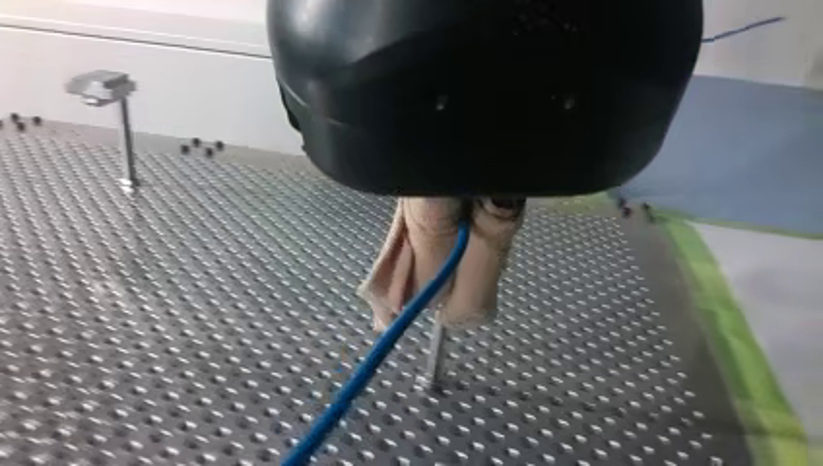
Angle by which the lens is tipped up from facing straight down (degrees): 64°
